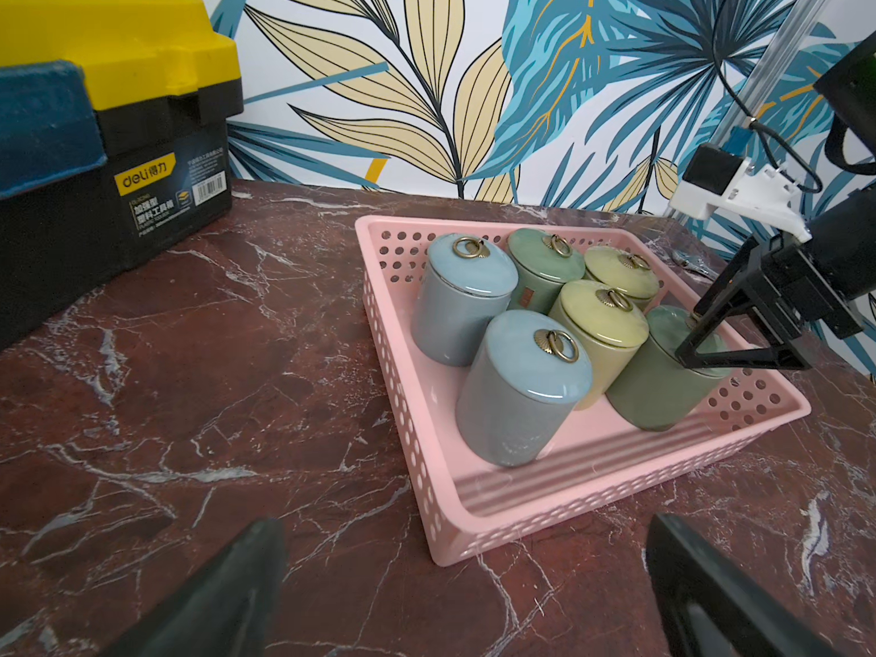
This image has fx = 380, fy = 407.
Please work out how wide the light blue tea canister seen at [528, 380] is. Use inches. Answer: 3 in.
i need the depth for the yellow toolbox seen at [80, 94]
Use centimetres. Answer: 23 cm.
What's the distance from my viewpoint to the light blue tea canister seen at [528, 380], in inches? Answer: 10 in.
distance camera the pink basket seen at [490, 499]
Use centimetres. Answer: 28 cm.
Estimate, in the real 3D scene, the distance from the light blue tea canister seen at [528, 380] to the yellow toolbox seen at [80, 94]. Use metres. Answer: 0.32 m.
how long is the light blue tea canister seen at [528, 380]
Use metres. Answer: 0.11 m.
